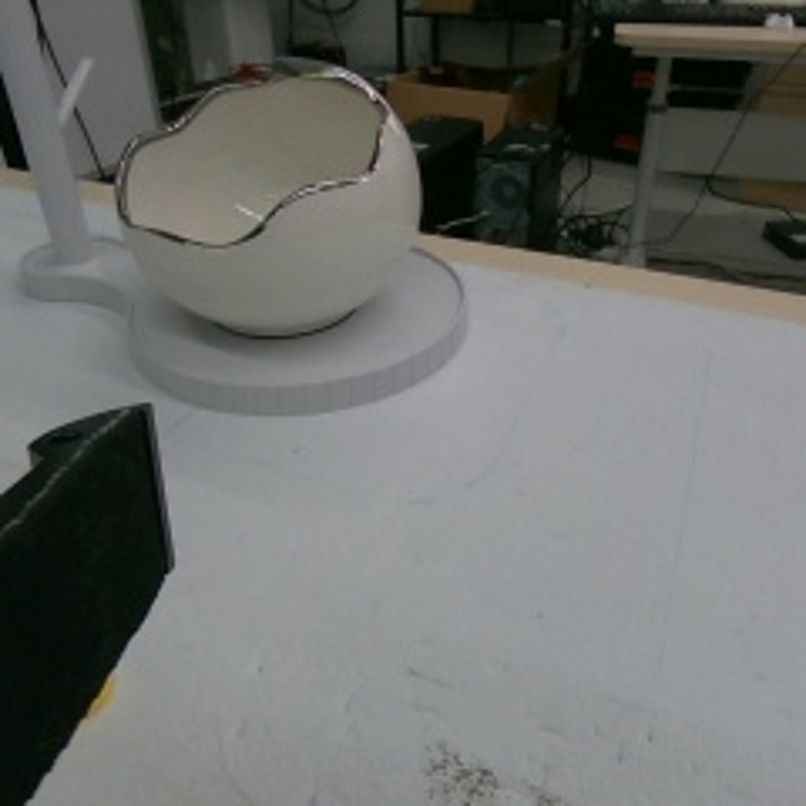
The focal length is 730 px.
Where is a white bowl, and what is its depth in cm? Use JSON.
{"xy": [297, 260], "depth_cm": 28.7}
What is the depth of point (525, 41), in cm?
270.5
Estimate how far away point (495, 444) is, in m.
0.29
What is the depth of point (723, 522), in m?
0.26
